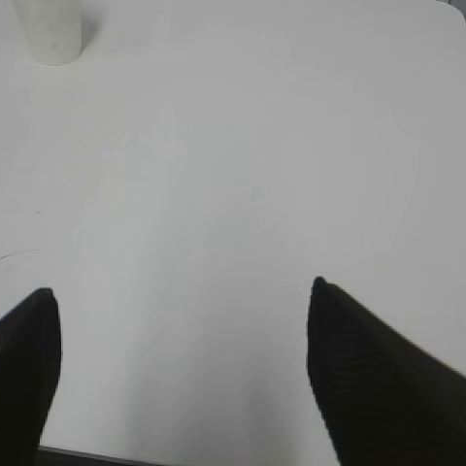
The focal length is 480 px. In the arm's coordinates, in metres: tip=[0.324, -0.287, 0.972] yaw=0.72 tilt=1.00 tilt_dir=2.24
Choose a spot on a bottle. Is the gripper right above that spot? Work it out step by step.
Bottle: pixel (49, 21)
Going straight down, the gripper lands at: (152, 438)
Offset right in the image ~ -0.107 m
Offset up in the image ~ 0.357 m
Image right, in the arm's axes = (cos(yaw), sin(yaw)) = (cos(0.72), sin(0.72)) = (0.752, 0.659)
Image up, in the arm's axes = (-sin(yaw), cos(yaw)) = (-0.659, 0.752)
Move = offset right * image right + offset up * image up = -0.107 * (0.752, 0.659) + 0.357 * (-0.659, 0.752) = (-0.316, 0.198) m
Goal = tip + move = (0.324, -0.287) + (-0.316, 0.198) = (0.008, -0.089) m
Distance to move = sqrt((-0.316)**2 + 0.198**2) = 0.373 m
Lined up (within 0.02 m)? 0.373 >= 0.02, so no
